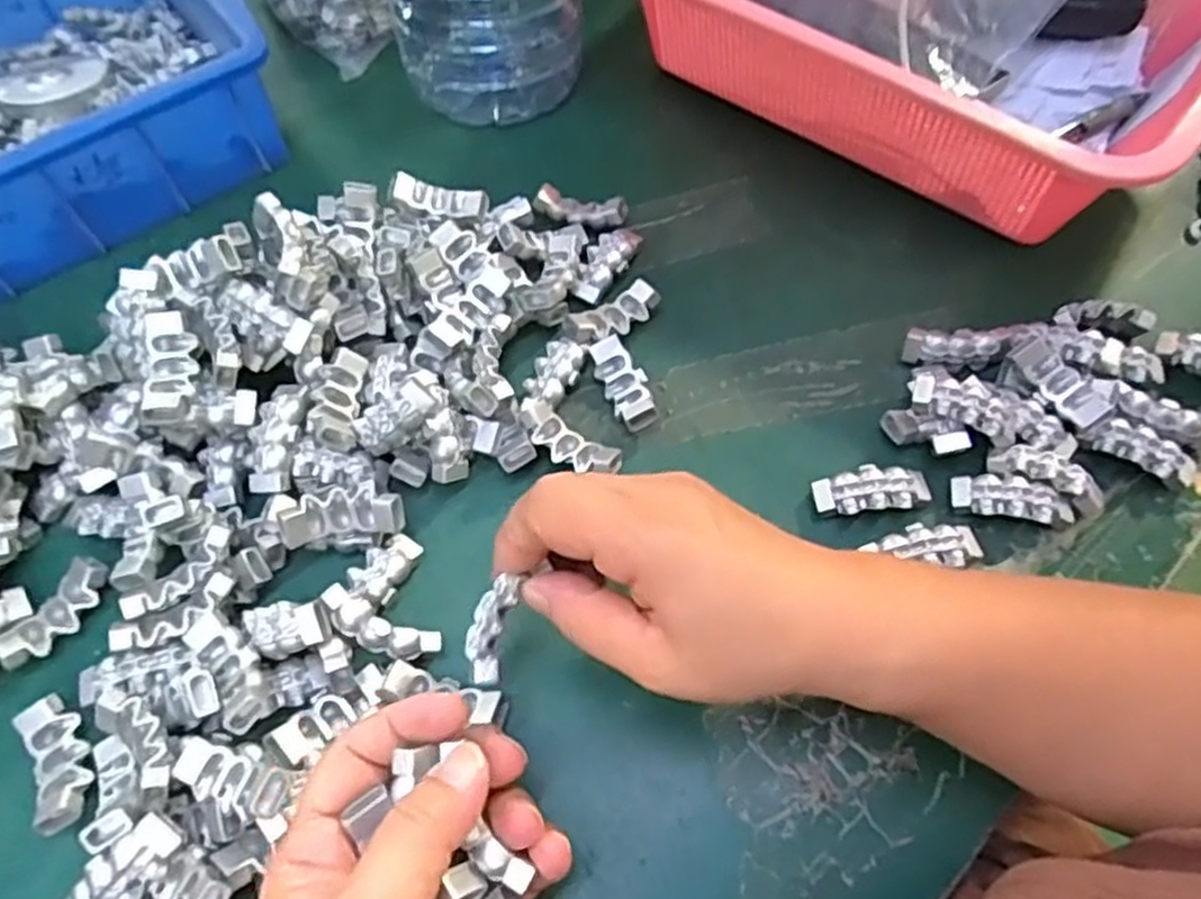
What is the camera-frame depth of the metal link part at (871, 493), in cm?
35.1
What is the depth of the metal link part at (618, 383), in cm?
37.9
